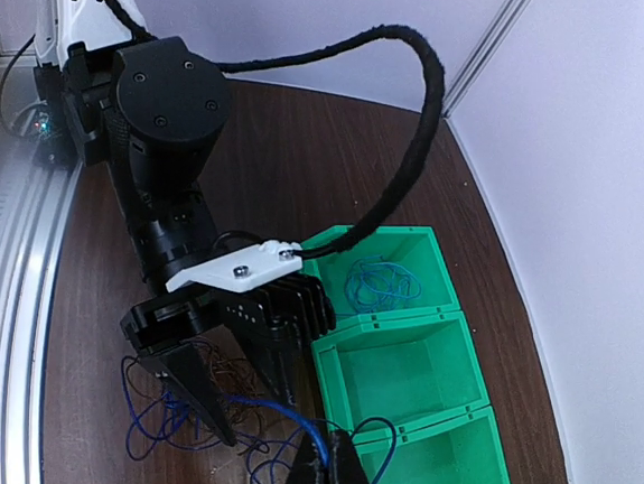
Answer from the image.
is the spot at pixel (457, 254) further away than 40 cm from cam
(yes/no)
Yes.

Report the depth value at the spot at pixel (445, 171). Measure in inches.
Roughly 27.9 in.

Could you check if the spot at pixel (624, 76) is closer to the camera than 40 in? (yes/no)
Yes.

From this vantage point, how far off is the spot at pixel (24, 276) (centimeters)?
Roughly 35.5 cm.

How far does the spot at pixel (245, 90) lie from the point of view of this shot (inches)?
Roughly 25.5 in.

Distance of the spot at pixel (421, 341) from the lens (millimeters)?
Roughly 486 mm.

